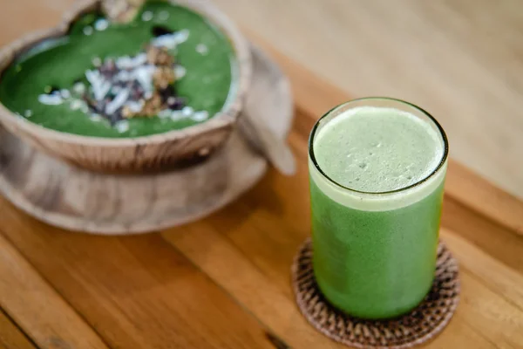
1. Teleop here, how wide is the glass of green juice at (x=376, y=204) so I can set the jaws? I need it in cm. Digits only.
7.0
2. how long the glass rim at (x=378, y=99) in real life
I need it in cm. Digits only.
7.4
